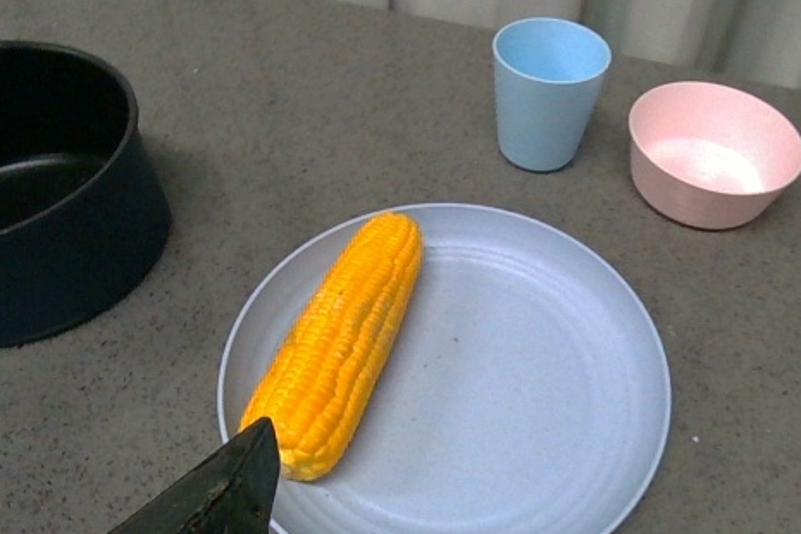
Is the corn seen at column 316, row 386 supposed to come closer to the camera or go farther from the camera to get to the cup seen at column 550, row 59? farther
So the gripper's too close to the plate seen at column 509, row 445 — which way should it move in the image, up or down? up
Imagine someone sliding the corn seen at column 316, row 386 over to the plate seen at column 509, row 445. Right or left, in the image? right
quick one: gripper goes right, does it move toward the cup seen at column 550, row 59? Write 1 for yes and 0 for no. 1
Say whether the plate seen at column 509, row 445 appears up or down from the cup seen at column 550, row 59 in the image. down
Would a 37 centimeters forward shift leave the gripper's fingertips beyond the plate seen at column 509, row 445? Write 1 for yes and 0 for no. 1
